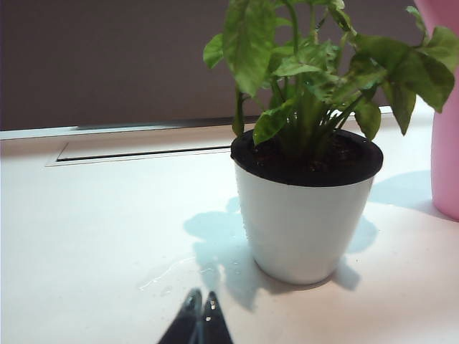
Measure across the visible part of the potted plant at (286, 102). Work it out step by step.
Physical span ≈ 17.0 cm
Endpoints: (205, 48), (380, 166)
Span in the image = √((380 - 205)² + (166 - 48)²) = 211 px
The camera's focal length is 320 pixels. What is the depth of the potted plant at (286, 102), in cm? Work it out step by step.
Distance = focal length · physical span / span in the image = 320 · 17.0 / 211 = 25.8 cm
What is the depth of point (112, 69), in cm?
62.9
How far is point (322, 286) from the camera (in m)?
0.313
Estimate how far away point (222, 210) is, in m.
0.429
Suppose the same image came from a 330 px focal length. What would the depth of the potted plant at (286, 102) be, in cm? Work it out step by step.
Distance = focal length · physical span / span in the image = 330 · 17.0 / 211 = 26.6 cm
